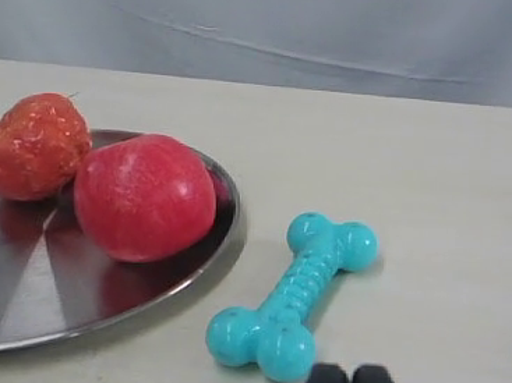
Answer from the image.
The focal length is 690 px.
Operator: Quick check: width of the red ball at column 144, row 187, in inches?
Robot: 3.3 in
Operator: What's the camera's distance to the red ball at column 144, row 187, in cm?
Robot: 40.2 cm
